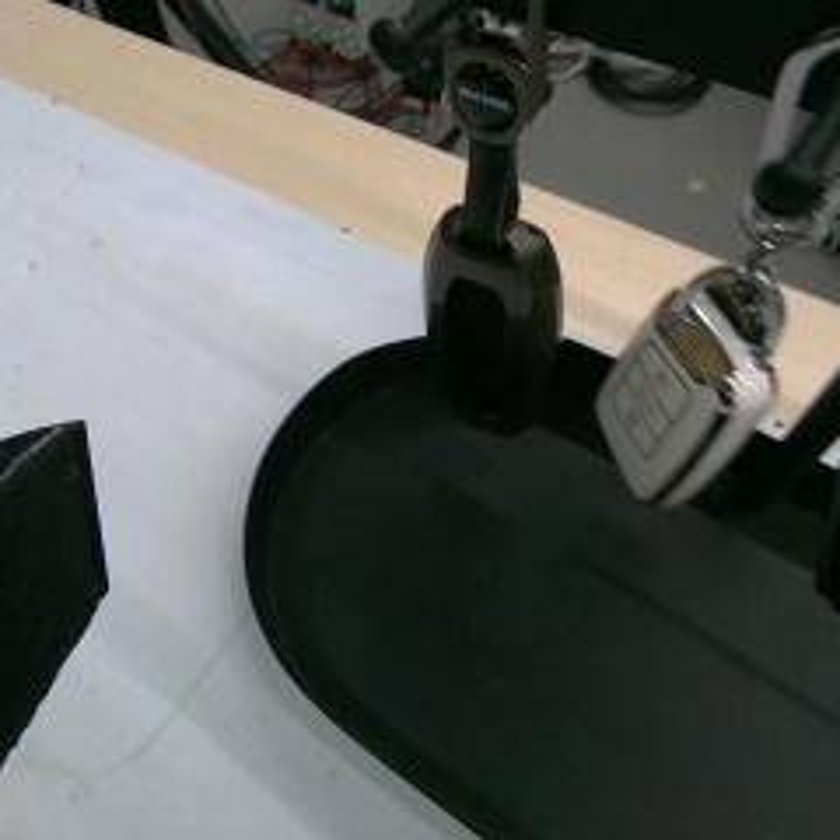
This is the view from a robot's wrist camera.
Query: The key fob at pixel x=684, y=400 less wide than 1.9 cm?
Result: Nope
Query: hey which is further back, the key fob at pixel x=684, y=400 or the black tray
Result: black tray
